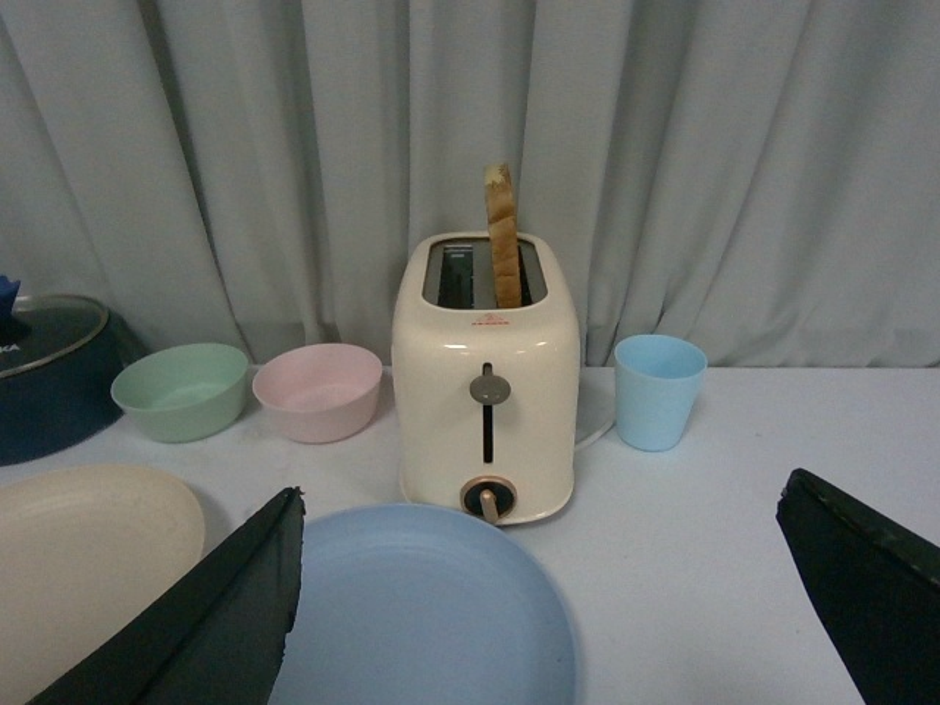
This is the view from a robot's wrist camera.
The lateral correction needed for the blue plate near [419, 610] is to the left.
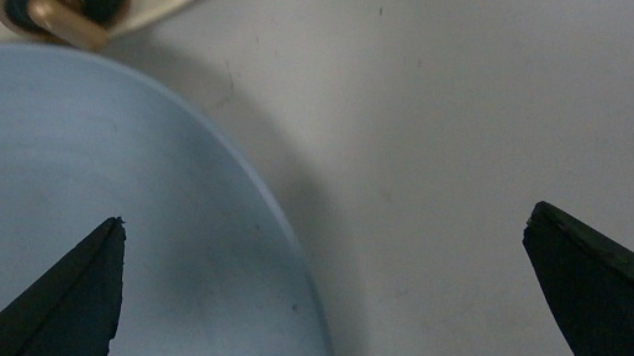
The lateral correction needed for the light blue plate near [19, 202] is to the left.
